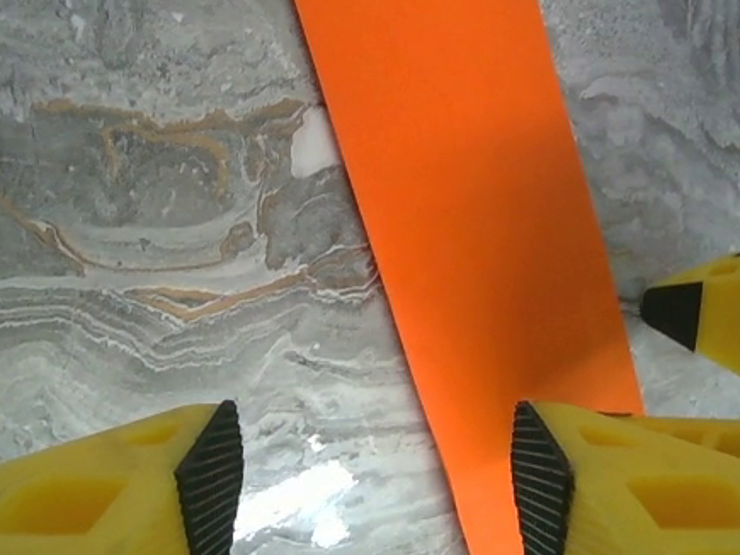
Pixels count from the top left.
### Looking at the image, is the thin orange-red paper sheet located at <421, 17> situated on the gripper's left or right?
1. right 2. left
1.

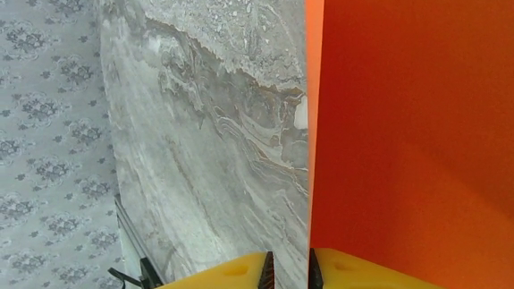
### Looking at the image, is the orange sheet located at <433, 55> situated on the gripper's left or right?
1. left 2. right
2.

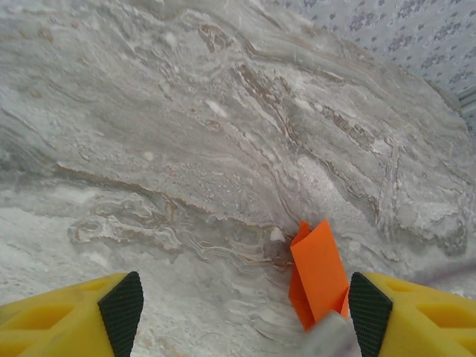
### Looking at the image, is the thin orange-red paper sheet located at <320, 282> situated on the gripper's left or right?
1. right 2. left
1.

